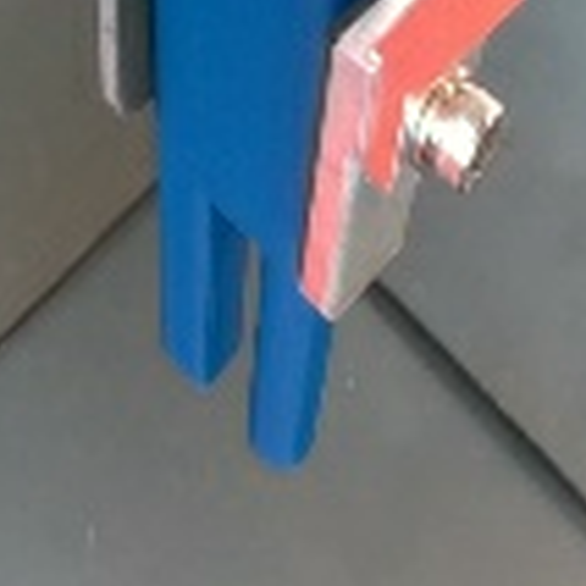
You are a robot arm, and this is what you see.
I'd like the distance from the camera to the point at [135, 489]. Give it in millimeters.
Roughly 405 mm.
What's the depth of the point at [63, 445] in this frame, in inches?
Roughly 16.1 in.
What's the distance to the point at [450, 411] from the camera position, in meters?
Roughly 0.441 m.
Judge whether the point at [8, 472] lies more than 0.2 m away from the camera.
Yes.
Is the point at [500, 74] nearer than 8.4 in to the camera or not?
No.
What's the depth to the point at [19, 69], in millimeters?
Roughly 410 mm.
